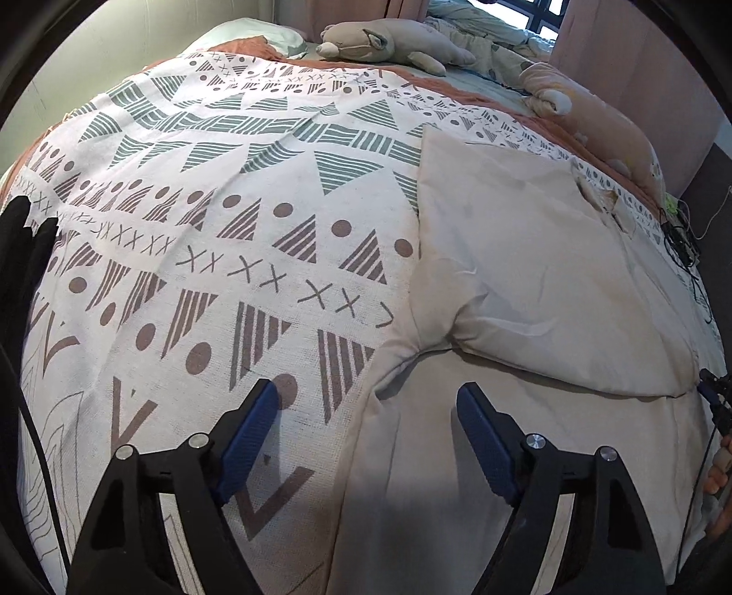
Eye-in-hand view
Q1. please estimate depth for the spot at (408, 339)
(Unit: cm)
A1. I'd say 12.8 centimetres.

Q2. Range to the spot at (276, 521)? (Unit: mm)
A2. Somewhere near 85 millimetres.

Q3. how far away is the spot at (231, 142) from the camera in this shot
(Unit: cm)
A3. The spot at (231, 142) sits about 23.8 centimetres away.

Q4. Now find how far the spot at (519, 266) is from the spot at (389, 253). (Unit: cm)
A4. My estimate is 9.6 centimetres.

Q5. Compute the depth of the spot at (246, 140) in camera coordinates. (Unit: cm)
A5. Roughly 24.1 centimetres.

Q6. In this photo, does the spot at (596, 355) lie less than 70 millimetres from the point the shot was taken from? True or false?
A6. false

